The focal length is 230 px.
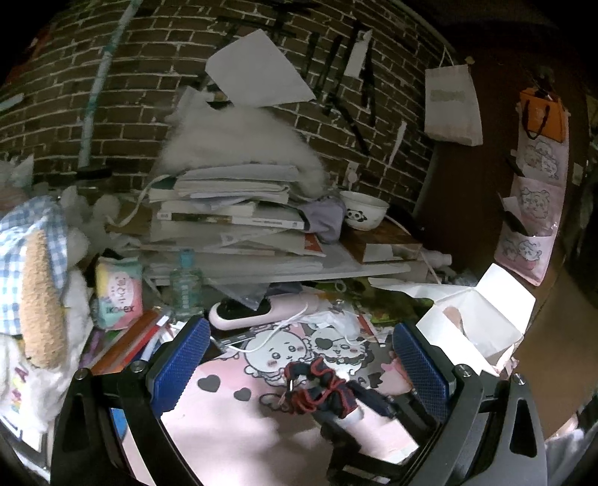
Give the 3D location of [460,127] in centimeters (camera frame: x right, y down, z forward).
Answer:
(53.1, -42.0, 53.0)

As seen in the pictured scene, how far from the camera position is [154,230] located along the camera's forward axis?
331 millimetres

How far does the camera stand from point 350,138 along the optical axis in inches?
25.99

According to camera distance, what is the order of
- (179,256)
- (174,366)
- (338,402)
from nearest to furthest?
1. (174,366)
2. (338,402)
3. (179,256)

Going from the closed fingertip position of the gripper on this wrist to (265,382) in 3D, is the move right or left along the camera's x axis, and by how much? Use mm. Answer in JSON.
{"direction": "left", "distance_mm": 43}

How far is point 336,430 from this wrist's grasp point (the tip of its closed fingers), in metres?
0.12

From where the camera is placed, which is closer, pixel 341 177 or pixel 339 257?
pixel 339 257

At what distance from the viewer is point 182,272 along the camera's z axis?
27.9cm

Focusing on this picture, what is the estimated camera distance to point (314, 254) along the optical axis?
1.313 feet

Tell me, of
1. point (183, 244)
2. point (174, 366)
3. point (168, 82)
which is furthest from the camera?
point (168, 82)

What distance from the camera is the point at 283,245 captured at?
389 mm

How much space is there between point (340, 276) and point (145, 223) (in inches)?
14.28

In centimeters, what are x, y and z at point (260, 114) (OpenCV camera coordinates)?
(-8.6, -31.8, 44.4)

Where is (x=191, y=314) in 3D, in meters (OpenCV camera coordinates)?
(-0.163, 0.090, 0.315)

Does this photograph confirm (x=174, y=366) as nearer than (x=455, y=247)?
Yes

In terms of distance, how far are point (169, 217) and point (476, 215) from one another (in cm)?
84.6

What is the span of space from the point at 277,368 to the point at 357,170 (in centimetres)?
65.7

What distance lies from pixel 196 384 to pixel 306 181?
0.44 metres

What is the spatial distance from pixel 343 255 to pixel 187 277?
0.29 m

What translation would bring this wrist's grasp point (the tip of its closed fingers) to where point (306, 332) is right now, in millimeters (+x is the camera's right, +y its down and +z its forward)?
(13, 94, 241)

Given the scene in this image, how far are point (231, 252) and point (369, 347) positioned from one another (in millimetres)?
288

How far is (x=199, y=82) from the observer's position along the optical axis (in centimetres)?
43.9

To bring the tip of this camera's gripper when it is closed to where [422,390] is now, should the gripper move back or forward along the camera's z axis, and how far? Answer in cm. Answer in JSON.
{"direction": "back", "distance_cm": 5.7}

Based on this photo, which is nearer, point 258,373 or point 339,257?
point 258,373

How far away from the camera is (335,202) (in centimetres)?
44.9

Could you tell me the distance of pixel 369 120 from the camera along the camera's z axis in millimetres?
647

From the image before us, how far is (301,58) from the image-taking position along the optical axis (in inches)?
19.10
